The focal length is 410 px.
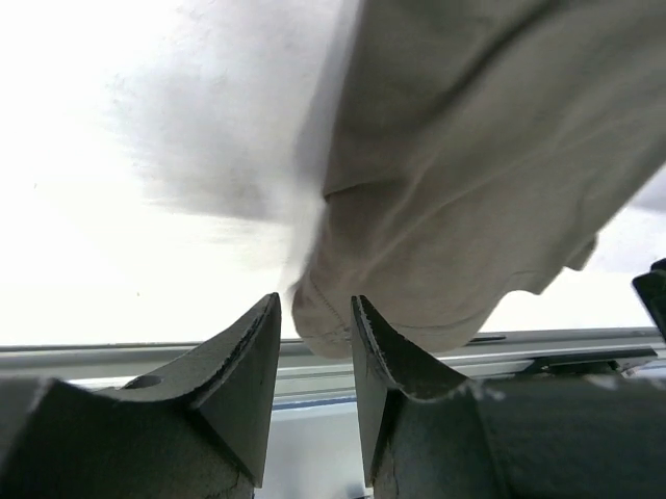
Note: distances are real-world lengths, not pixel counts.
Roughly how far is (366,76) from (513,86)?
5.0cm

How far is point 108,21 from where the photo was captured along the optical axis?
4.07 inches

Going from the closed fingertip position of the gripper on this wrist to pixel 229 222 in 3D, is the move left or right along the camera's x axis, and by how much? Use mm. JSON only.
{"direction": "left", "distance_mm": 36}

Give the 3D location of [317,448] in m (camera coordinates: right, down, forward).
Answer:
(-0.014, 0.211, 0.441)

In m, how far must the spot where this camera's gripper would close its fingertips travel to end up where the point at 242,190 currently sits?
0.050

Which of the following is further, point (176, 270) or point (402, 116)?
point (176, 270)

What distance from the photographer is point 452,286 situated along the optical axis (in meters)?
0.198

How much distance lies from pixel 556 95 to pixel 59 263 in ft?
0.643

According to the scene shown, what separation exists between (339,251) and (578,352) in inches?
13.66

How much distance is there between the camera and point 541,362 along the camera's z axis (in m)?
0.398

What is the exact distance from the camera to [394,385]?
0.225 ft

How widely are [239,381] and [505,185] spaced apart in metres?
0.137

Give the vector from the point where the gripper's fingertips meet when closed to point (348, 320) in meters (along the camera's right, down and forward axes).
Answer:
(0.014, 0.017, 0.060)

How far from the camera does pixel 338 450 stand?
46.9cm

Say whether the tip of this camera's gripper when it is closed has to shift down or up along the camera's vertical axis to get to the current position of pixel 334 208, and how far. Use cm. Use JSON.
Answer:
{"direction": "up", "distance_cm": 3.5}

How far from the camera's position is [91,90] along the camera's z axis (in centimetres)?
11.5

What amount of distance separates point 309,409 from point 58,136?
284mm

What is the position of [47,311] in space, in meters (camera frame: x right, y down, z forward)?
(-0.125, 0.025, 0.178)

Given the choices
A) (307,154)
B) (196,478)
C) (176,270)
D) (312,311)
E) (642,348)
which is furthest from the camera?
(642,348)

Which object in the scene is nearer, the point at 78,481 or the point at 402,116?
the point at 78,481

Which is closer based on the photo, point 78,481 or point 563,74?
point 78,481

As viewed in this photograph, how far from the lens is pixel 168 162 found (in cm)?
13.8

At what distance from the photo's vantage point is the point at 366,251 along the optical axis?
16.7 cm

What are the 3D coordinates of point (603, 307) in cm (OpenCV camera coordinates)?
(22.3, 4.4, 33.2)

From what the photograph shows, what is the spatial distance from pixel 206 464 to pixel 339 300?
0.137m

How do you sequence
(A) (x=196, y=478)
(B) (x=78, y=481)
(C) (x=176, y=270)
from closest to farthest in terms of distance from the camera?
(B) (x=78, y=481), (A) (x=196, y=478), (C) (x=176, y=270)

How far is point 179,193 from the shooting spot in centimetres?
14.9
